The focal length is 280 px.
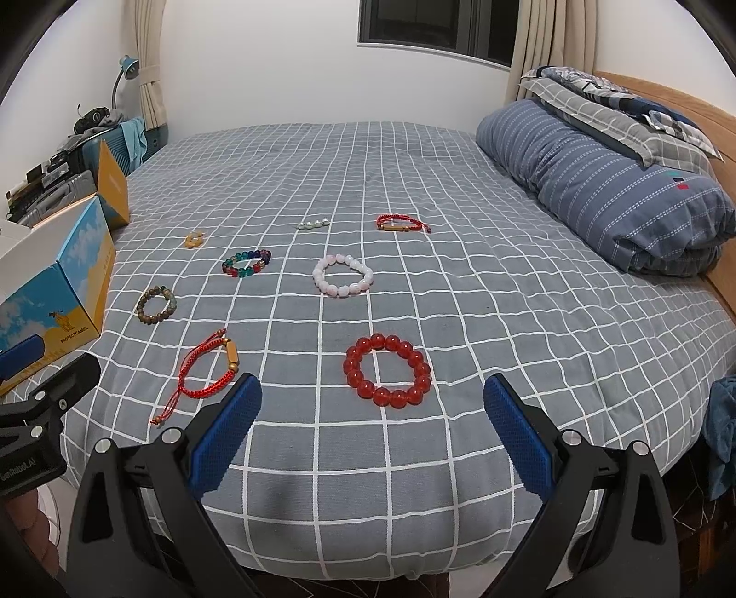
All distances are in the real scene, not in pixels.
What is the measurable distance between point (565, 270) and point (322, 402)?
1.261ft

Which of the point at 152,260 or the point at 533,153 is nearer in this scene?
the point at 152,260

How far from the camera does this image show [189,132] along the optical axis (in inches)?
38.64

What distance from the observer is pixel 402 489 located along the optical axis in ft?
0.521

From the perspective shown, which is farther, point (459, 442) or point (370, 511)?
point (459, 442)

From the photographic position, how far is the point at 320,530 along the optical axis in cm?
13.4

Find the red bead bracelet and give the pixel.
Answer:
[387,371]

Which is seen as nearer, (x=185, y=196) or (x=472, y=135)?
(x=185, y=196)

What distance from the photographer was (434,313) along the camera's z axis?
0.289 metres

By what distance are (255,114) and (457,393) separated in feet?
4.361

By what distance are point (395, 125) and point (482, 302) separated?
39.41 inches

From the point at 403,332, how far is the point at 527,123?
2.613ft

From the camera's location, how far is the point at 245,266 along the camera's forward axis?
0.326 meters

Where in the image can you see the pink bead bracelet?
(343,276)

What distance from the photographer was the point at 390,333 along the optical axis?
26.6 cm

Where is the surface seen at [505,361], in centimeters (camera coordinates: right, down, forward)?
(12.4, 5.9, 24.7)

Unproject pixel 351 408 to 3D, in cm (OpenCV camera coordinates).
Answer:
(-1.8, 8.2, 20.3)

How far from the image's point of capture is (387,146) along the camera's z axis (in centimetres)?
88.6

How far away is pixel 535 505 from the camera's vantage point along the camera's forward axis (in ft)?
0.464
